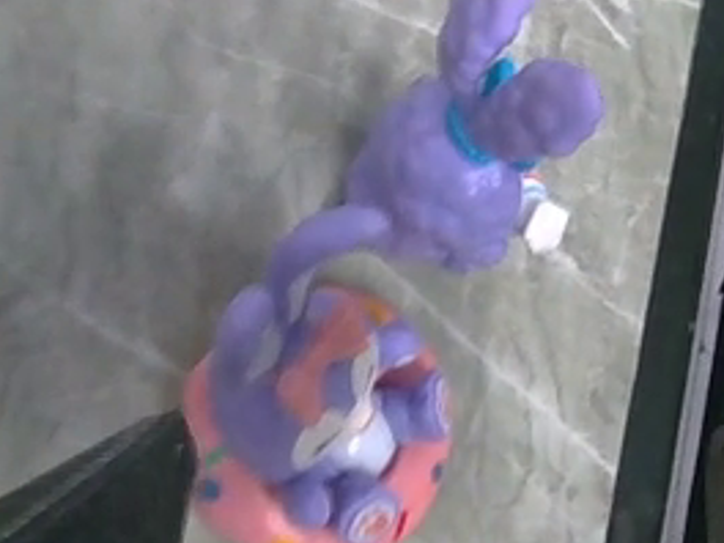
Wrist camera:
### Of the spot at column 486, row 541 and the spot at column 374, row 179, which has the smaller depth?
spot at column 374, row 179

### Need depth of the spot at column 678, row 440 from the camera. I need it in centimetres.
30.2

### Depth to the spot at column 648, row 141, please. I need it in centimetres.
30.0

